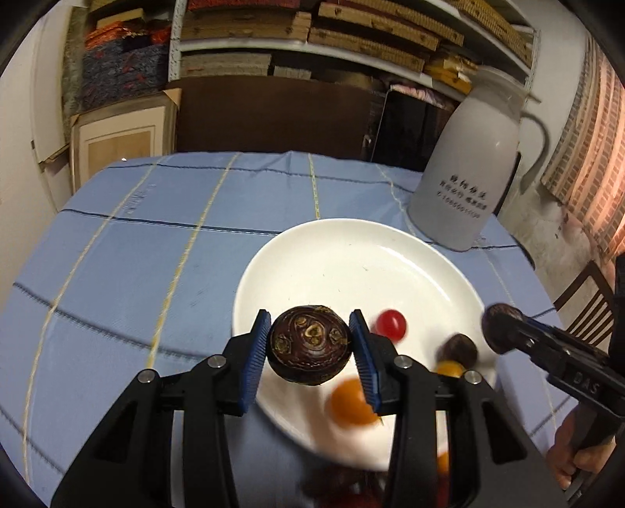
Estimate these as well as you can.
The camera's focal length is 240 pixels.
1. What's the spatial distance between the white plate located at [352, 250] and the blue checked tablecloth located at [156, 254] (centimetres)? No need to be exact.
approx 23 cm
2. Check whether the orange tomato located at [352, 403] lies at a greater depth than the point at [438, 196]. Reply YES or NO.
NO
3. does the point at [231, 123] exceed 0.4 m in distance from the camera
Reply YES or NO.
YES
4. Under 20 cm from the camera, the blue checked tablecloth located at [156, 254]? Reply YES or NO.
NO
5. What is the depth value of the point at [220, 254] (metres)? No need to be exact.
Its depth is about 0.26 m.
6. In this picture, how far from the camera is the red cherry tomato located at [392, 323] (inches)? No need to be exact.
It's about 8 in away.
